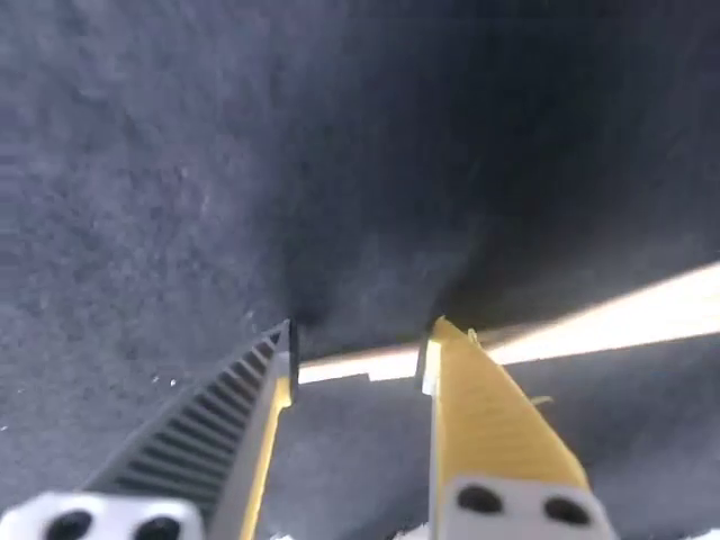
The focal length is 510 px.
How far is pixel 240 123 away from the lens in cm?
9.3

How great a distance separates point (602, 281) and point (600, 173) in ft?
0.104

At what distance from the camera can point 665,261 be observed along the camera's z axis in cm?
11.9

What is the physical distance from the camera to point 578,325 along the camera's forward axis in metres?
0.133

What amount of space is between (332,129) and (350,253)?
0.030m

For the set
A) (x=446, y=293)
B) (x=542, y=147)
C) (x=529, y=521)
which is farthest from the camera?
(x=446, y=293)

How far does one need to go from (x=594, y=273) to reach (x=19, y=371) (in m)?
0.150

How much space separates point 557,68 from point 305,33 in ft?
0.142

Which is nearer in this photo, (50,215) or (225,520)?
(225,520)

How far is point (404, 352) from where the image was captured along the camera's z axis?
139 millimetres

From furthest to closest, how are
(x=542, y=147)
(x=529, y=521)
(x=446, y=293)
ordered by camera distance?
(x=446, y=293) → (x=542, y=147) → (x=529, y=521)

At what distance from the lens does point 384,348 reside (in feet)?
0.451

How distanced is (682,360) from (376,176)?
0.108 metres

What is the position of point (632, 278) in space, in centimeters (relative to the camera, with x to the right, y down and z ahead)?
(6.8, 0.4, 12.2)

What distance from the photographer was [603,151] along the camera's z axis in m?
0.099

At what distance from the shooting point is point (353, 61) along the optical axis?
0.086 m

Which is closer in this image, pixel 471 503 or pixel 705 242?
pixel 471 503

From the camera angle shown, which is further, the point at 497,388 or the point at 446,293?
the point at 446,293

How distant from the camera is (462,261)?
0.117 metres

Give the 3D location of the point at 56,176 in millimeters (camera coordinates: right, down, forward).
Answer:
(-56, -17, 100)

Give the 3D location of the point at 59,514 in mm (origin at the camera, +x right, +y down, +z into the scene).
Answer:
(-39, 34, 69)

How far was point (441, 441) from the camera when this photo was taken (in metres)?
0.091
